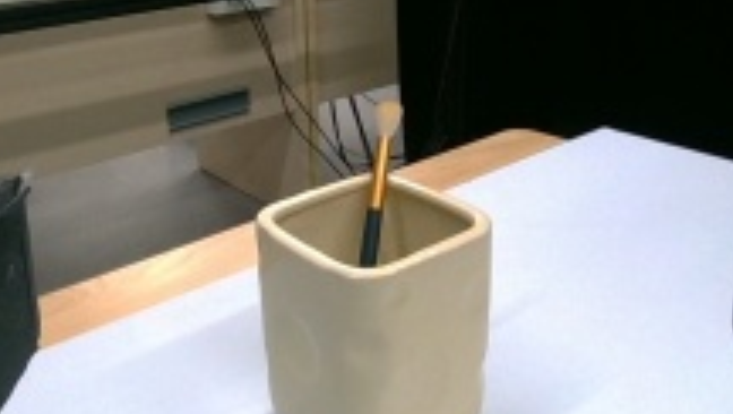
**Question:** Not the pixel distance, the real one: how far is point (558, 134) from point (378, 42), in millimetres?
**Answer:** 517

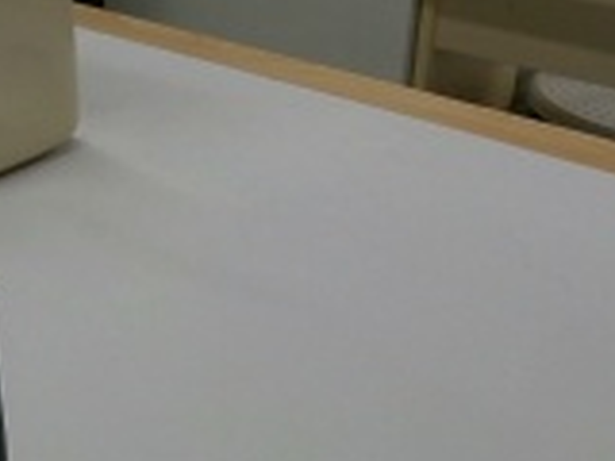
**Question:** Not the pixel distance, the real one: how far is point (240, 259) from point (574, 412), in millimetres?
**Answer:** 129

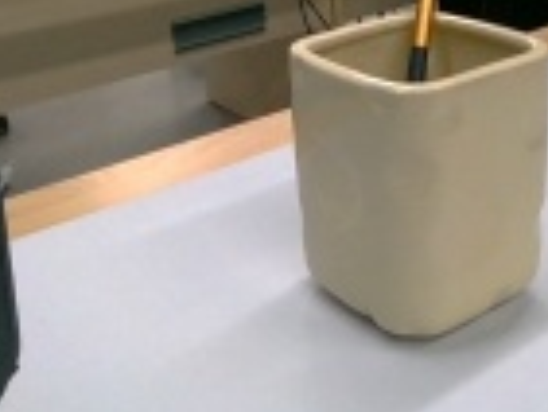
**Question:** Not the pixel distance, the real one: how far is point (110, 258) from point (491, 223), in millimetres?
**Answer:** 187

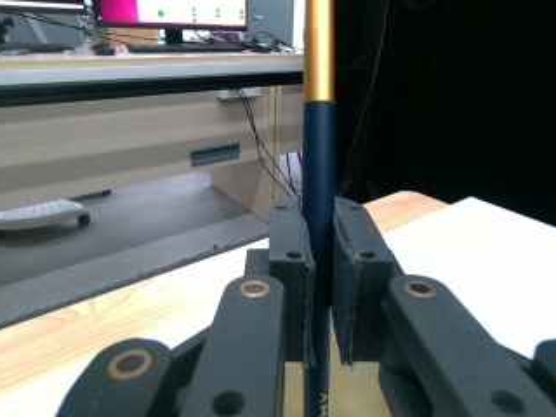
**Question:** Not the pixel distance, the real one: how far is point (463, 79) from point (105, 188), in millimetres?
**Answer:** 1215

